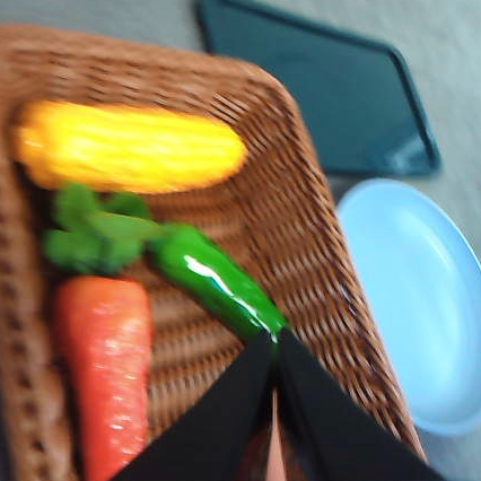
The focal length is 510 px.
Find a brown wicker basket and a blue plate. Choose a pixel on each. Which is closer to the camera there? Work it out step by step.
Brown wicker basket: pixel (270, 215), depth ~ 33.7 cm
Blue plate: pixel (422, 280), depth ~ 45.8 cm
Comparison: 33.7 < 45.8
Closer to the camera: brown wicker basket
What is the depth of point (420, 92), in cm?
60.2
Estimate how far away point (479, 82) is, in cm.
72.1
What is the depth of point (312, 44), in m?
0.492
